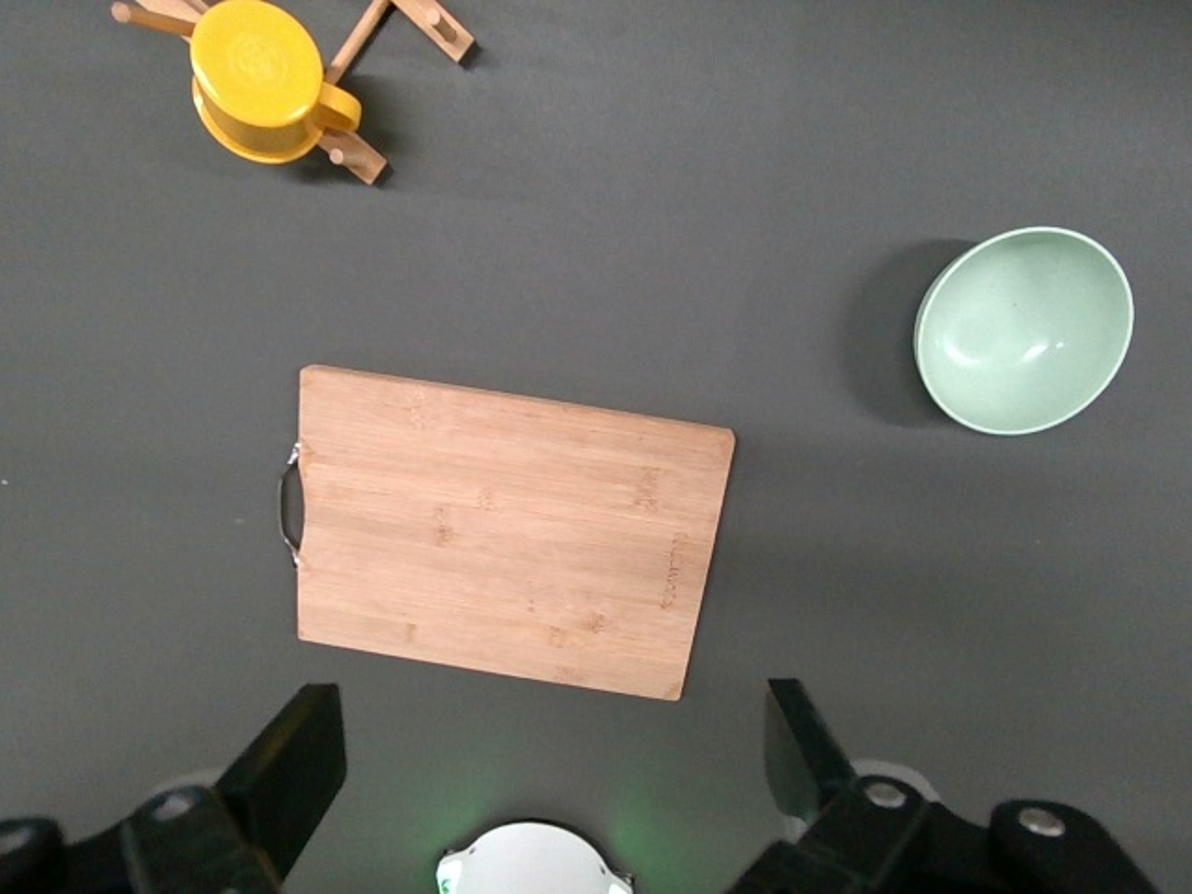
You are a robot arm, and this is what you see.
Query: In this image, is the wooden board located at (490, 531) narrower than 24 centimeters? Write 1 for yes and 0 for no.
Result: 0
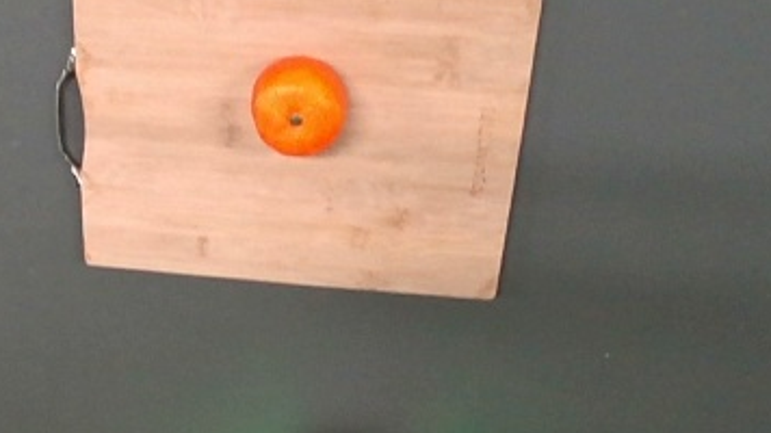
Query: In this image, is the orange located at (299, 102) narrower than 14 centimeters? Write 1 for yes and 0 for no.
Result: 1
